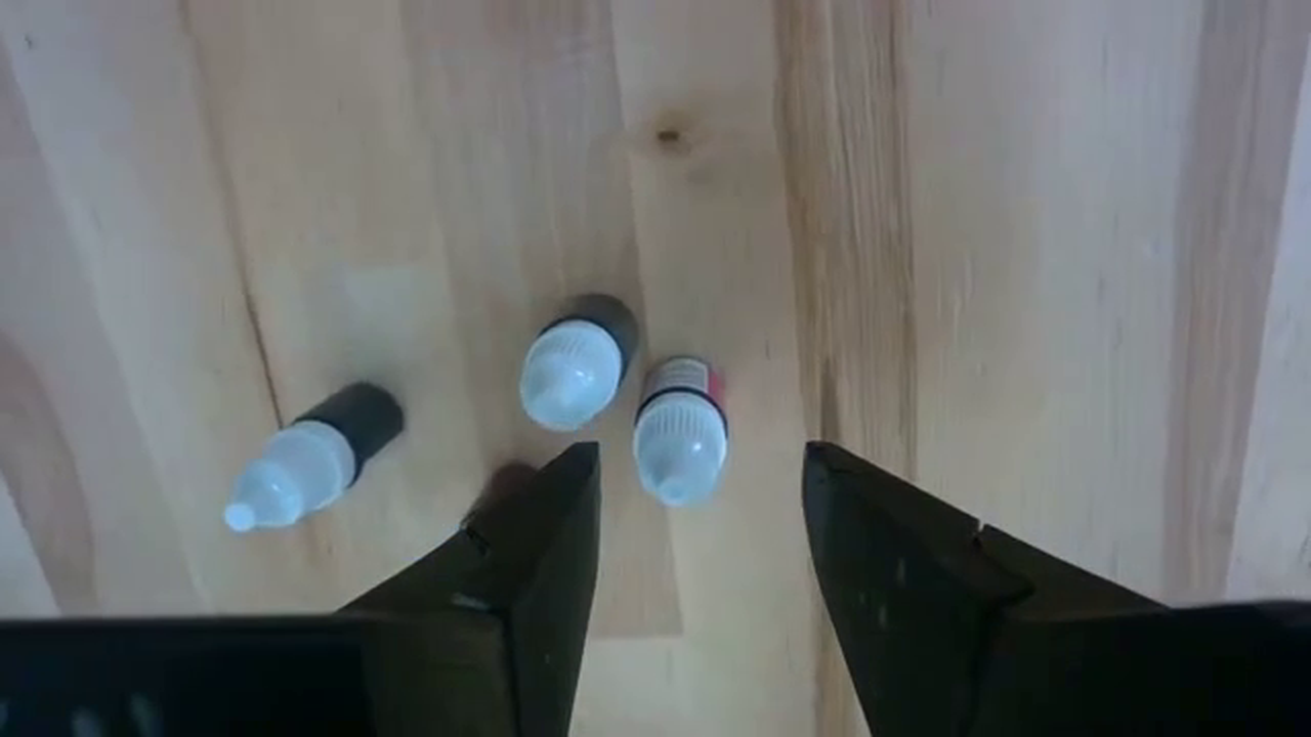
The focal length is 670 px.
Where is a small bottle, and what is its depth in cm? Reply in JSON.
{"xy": [320, 449], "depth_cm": 13.3}
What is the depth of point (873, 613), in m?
0.084
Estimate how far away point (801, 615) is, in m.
0.169
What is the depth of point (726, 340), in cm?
15.1
